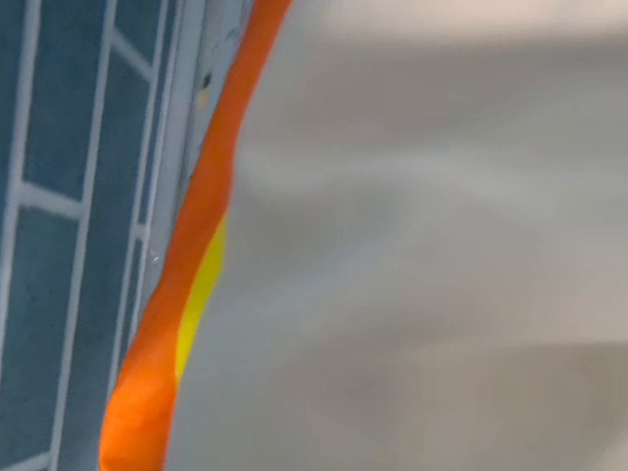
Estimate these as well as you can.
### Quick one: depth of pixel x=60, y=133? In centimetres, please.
19.7 cm.

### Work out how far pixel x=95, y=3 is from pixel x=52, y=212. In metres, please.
They're about 0.071 m apart.

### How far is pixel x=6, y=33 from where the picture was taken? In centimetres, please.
I'd estimate 16.8 cm.

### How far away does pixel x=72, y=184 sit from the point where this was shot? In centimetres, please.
That's 20.6 cm.

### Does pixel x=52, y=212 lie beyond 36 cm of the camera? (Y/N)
N

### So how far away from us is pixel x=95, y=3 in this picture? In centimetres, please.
21.0 cm from the camera.

